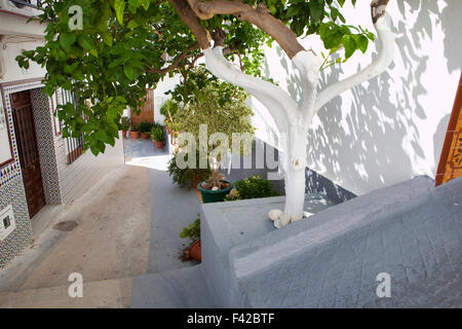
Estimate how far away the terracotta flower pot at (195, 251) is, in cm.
535.5
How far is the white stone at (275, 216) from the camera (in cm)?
402.7
